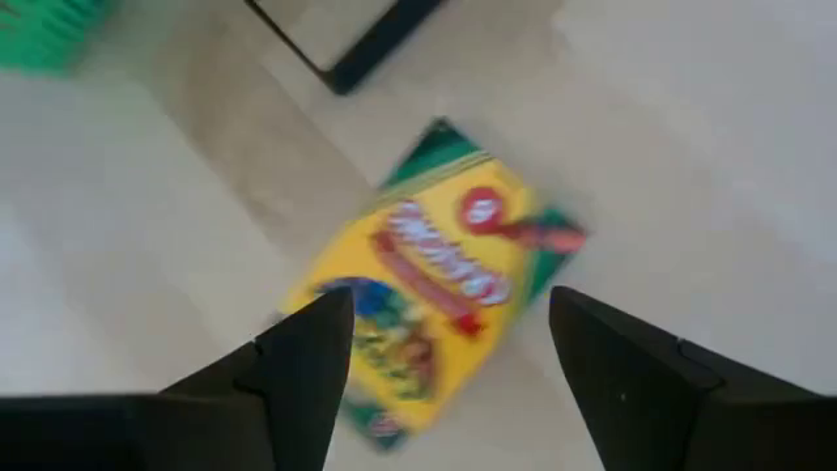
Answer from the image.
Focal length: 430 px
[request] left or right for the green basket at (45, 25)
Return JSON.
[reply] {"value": "left"}
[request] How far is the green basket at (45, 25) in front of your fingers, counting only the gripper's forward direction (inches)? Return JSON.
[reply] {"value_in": 4.2}
